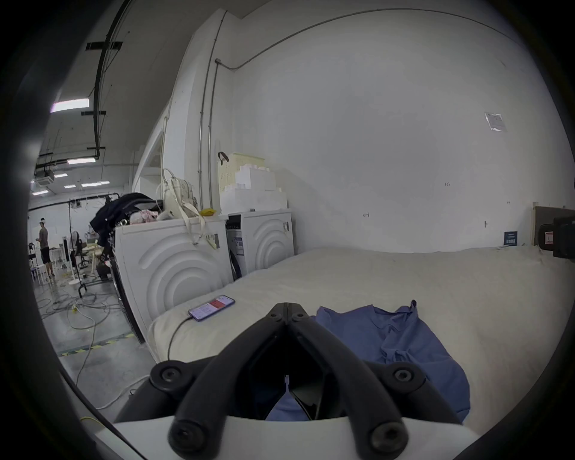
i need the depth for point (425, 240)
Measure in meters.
Its depth is about 0.937 meters.
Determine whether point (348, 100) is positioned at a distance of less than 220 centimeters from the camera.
Yes.
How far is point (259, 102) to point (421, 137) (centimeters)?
They're about 167.8 centimeters apart.
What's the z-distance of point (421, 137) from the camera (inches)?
Depth: 32.9 inches.
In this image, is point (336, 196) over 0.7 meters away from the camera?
Yes.
